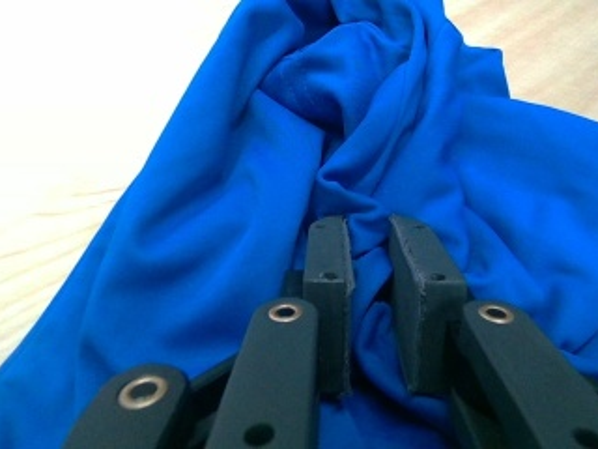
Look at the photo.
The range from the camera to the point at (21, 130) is 16 cm.
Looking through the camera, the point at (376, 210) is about 10 cm away.
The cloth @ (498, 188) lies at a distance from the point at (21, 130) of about 17 cm.
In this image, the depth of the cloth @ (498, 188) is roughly 11 cm.
